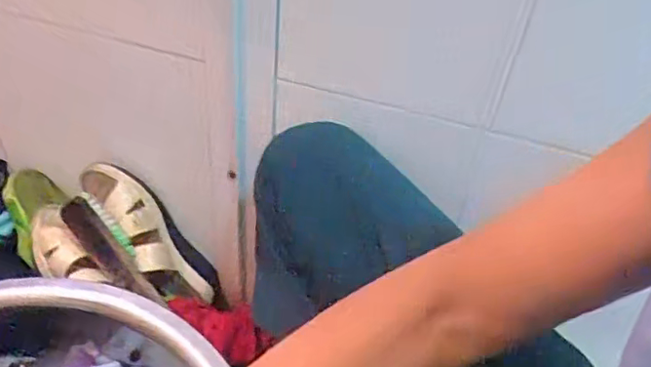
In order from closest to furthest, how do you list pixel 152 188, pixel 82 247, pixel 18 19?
1. pixel 18 19
2. pixel 82 247
3. pixel 152 188

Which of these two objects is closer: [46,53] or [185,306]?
[46,53]

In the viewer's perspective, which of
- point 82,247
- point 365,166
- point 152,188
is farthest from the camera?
point 152,188

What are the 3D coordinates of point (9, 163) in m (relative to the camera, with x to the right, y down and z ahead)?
(-0.423, -0.027, 0.762)

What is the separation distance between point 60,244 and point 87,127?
0.475 ft

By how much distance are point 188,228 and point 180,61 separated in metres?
0.280

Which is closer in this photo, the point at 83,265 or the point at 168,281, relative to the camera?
the point at 83,265

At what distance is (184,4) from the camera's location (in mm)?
531

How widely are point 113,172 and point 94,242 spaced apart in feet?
0.294

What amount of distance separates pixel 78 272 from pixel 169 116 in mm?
216

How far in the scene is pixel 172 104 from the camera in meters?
0.641

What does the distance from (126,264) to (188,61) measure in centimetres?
25.2

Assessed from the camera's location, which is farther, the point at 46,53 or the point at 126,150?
the point at 126,150

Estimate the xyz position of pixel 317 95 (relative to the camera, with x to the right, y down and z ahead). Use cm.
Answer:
(-0.8, -8.6, 55.4)

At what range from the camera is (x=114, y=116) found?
680mm

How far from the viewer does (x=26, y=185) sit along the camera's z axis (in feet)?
2.370

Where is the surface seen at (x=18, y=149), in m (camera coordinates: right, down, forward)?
(-0.402, -0.044, 0.745)

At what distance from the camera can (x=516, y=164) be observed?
0.542 meters

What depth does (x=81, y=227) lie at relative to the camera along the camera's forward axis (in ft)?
2.136

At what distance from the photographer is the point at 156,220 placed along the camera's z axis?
715mm

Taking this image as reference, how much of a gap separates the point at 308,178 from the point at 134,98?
0.829 ft

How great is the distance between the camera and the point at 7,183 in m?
0.723

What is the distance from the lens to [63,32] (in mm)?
599
